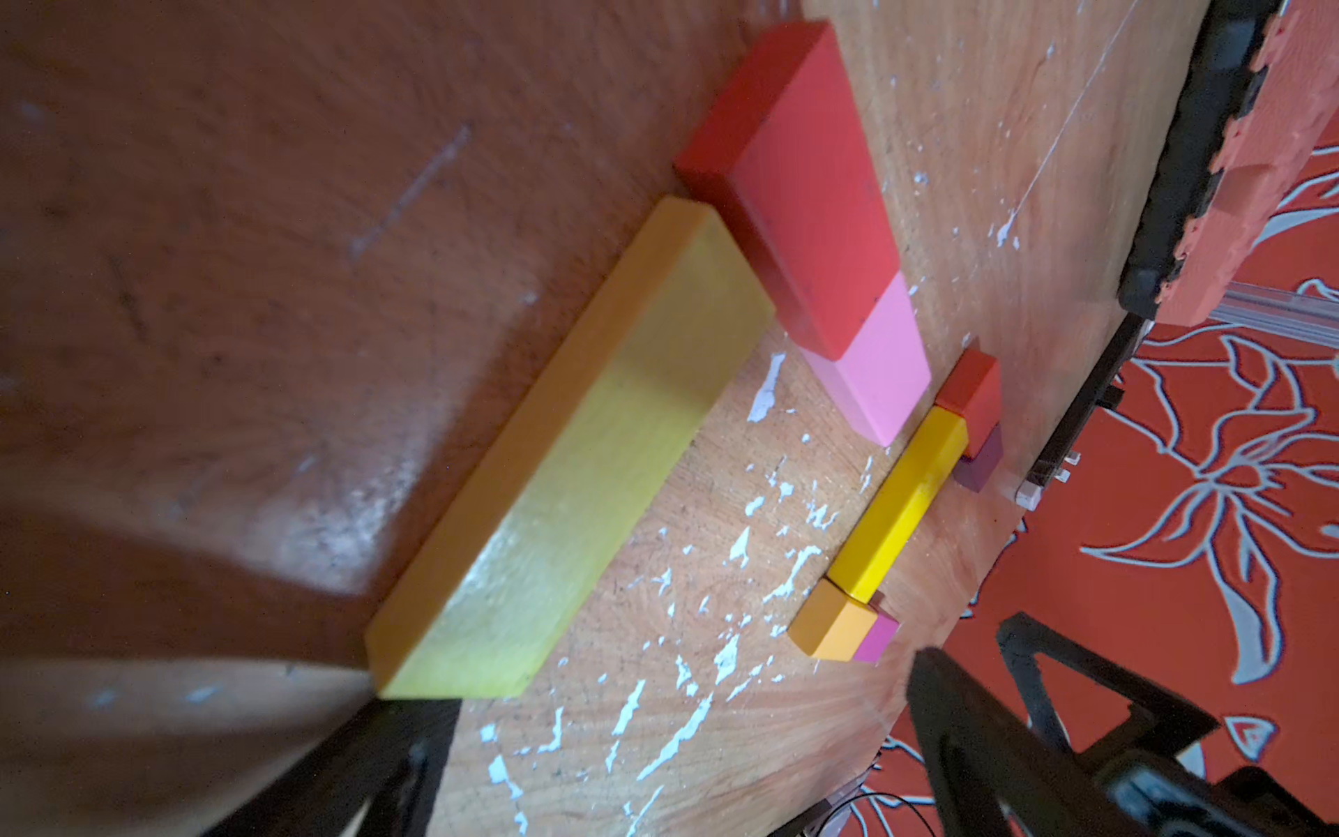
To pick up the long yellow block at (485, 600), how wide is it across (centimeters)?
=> Approximately 3.0cm
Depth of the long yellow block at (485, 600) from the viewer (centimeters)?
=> Approximately 7.7cm
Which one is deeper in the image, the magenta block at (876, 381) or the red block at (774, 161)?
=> The magenta block
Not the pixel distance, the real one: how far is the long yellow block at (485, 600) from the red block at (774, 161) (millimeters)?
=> Approximately 84mm
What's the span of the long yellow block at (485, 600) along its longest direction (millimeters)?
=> Approximately 89mm
